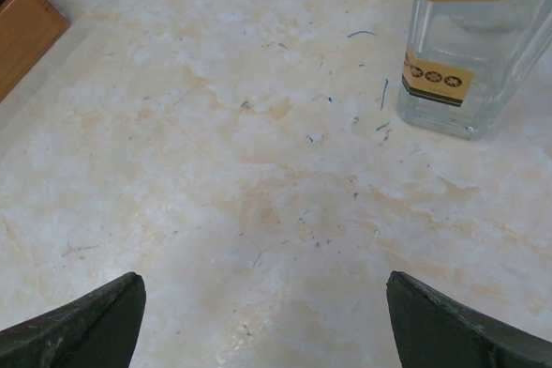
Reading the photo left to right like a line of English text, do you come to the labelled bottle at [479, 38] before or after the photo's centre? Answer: after
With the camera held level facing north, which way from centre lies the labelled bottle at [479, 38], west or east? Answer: east
